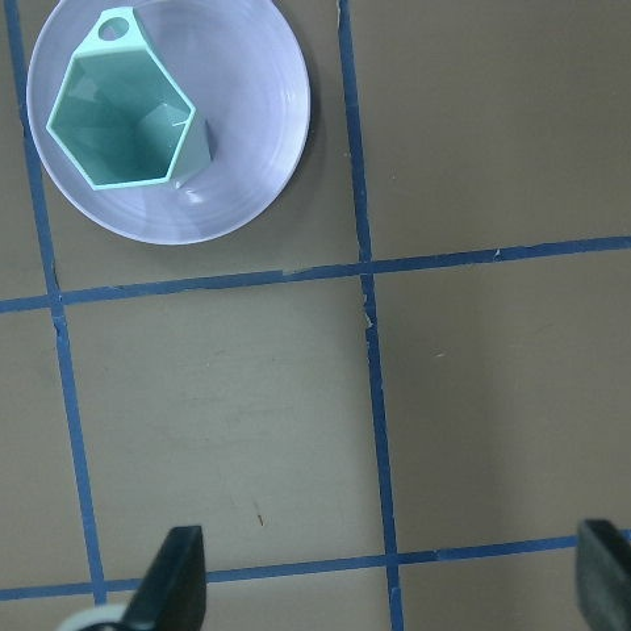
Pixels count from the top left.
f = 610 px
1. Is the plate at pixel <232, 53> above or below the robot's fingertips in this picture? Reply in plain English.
In the picture, the plate at pixel <232, 53> is above the robot's fingertips.
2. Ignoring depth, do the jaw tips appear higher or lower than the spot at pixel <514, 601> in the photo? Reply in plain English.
In the photo, the jaw tips appear higher than the spot at pixel <514, 601>.
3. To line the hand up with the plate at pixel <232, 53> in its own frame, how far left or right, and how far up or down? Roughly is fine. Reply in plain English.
You'd move 9 cm left and 22 cm up.
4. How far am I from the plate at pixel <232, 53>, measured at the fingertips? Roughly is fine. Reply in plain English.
The gap is 40 cm.
